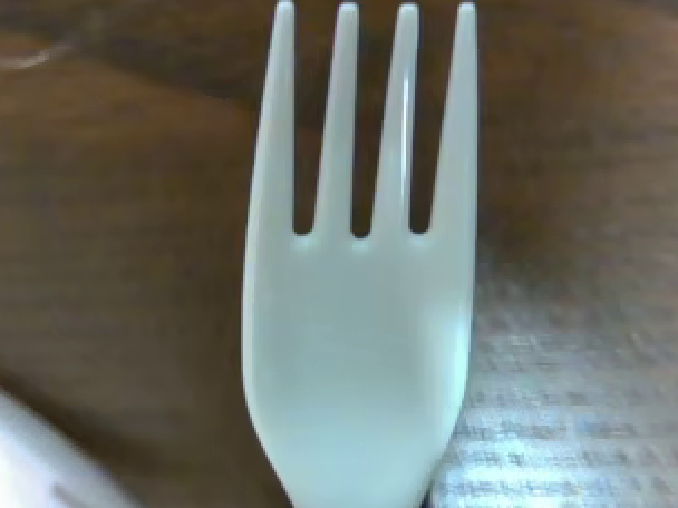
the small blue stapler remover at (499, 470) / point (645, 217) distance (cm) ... No small blue stapler remover in this image.
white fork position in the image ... (357, 330)
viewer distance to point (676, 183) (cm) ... 8.4
